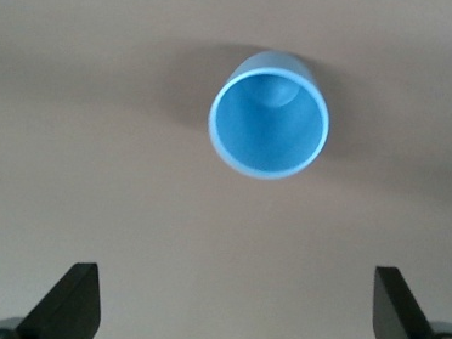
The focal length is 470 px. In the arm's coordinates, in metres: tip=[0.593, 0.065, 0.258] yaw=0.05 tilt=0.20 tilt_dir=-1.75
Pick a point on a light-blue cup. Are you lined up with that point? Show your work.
Light-blue cup: at (270, 120)
Going straight down, the gripper lands at: (269, 81)
Gap right in the image ≈ 0.001 m
Gap up in the image ≈ -0.029 m
Image right, in the arm's axes = (cos(yaw), sin(yaw)) = (cos(0.05), sin(0.05)) = (0.999, 0.050)
Image up, in the arm's axes = (-sin(yaw), cos(yaw)) = (-0.050, 0.999)
Move = gap right × image right + gap up × image up = 0.001 × (0.999, 0.050) + (-0.029) × (-0.050, 0.999) = (0.002, -0.029) m
Goal = tip + move = (0.593, 0.065) + (0.002, -0.029) = (0.595, 0.036) m
Length of the move = √(0.002² + (-0.029)²) = 0.029 m
Lined up (within 0.02 m)? 0.029 ≥ 0.02, so no
